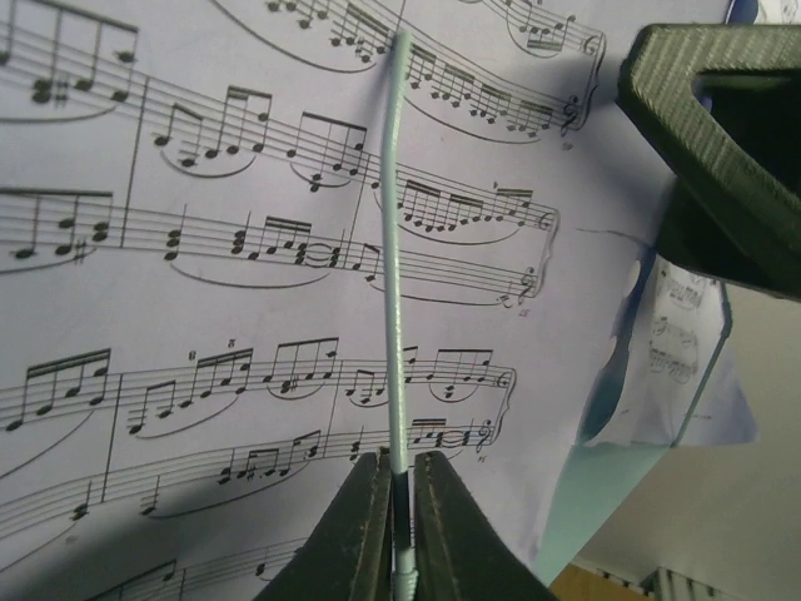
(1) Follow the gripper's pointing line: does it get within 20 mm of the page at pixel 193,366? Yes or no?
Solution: No.
